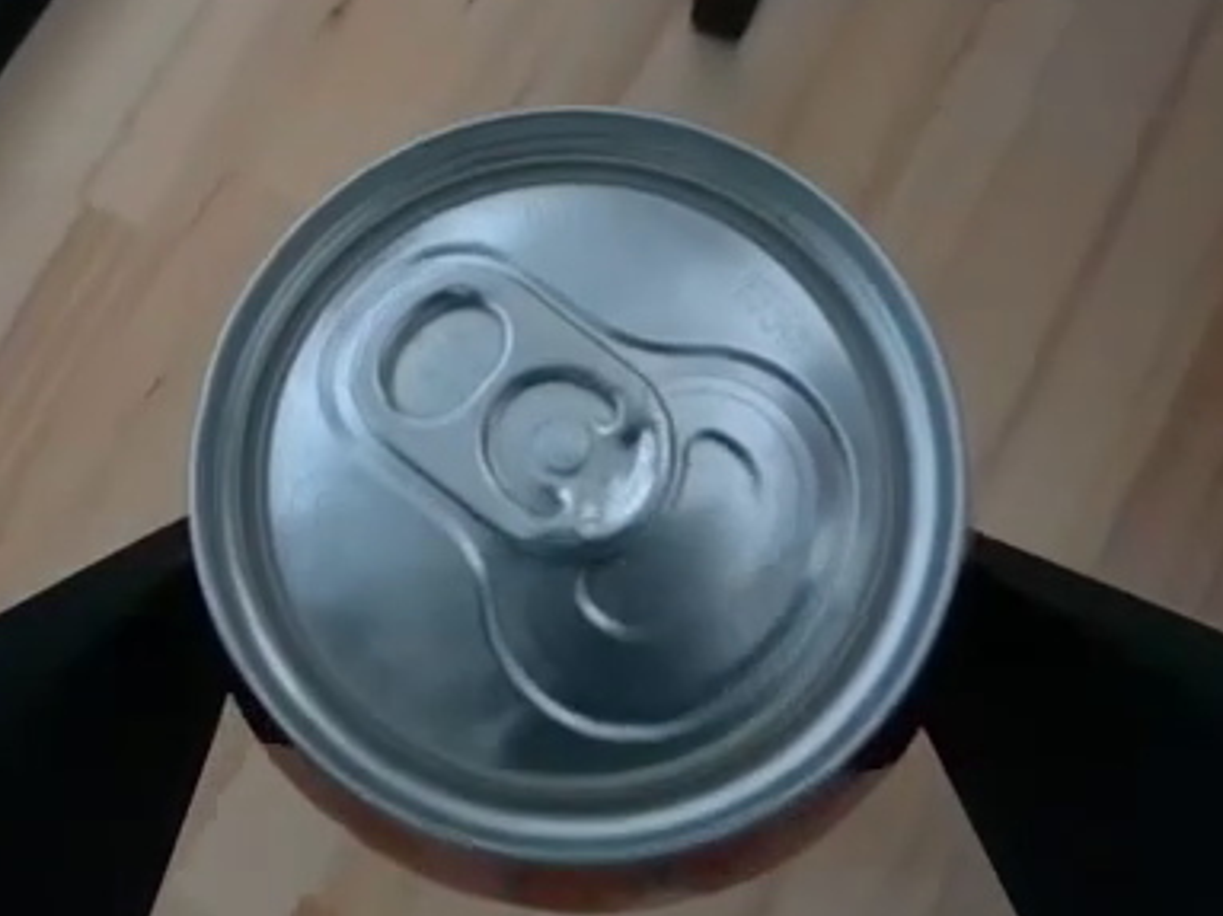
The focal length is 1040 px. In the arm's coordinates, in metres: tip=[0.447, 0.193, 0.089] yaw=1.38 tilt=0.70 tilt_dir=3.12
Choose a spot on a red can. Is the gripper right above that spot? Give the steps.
Red can: pixel (576, 489)
Spot straight below the gripper: (574, 563)
Error right in the picture ≈ 0.002 m
Error up in the picture ≈ 0.000 m
Picture right, in the arm's axes = (cos(yaw), sin(yaw)) = (cos(1.38), sin(1.38)) = (0.190, 0.982)
Picture up, in the arm's axes = (-sin(yaw), cos(yaw)) = (-0.982, 0.190)
Move = error right × picture right + error up × picture up = 0.002 × (0.190, 0.982) + 0.000 × (-0.982, 0.190) = (0.000, 0.002) m
New position = tip + move = (0.447, 0.193) + (0.000, 0.002) = (0.447, 0.195) m
Distance to move = √(0.000² + 0.002²) = 0.002 m
Lined up (within 0.02 m)? 0.002 < 0.02, so yes
